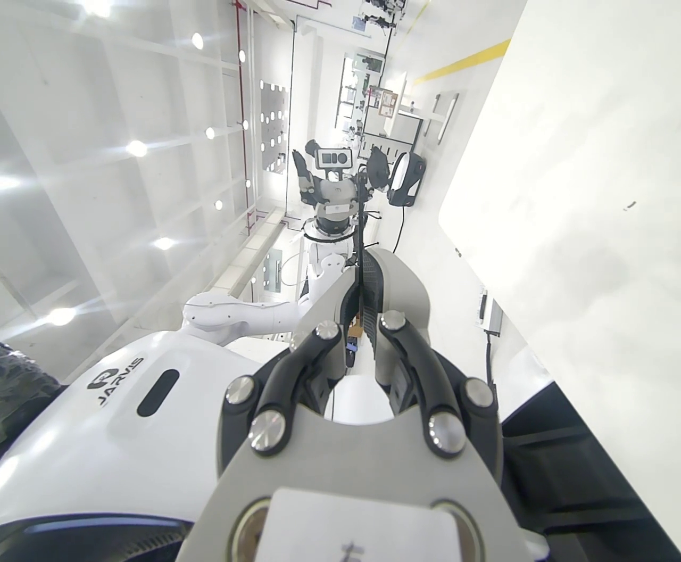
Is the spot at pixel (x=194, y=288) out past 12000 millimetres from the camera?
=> Nope
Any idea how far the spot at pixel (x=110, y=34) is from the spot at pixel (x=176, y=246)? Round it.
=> 356 centimetres
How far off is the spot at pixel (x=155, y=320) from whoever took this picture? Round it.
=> 500 centimetres
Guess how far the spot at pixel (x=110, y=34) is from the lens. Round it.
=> 353 centimetres
